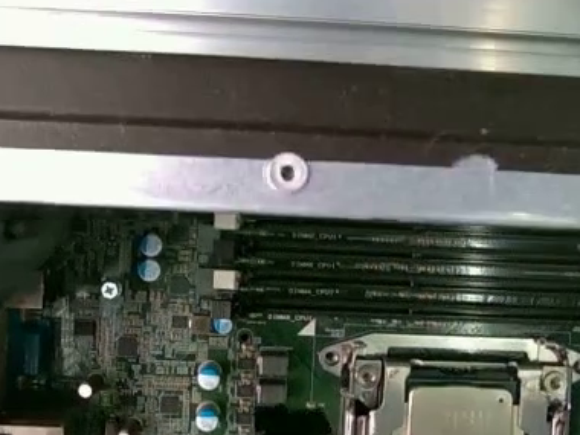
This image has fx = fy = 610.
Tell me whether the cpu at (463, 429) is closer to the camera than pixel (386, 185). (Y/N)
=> N
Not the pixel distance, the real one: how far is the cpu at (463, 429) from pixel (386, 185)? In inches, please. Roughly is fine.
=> 7in
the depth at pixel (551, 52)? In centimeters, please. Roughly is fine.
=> 25cm
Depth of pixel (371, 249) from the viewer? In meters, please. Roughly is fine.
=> 0.22m
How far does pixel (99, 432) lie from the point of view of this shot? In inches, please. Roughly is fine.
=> 9in
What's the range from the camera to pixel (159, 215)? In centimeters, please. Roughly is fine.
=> 22cm
